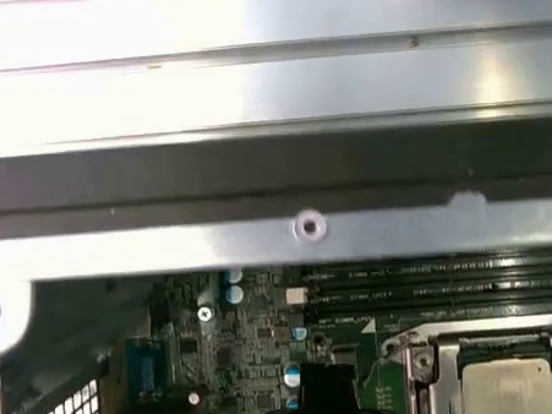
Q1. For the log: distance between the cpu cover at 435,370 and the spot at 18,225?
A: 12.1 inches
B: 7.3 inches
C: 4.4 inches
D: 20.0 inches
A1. B

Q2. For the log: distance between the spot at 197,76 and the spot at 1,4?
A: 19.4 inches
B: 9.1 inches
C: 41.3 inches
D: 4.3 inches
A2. D

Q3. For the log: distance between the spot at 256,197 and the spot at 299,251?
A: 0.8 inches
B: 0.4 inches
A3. B

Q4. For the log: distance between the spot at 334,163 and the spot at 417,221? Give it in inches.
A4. 0.6 inches

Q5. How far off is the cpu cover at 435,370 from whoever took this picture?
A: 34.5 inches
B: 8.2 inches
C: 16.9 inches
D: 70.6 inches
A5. B

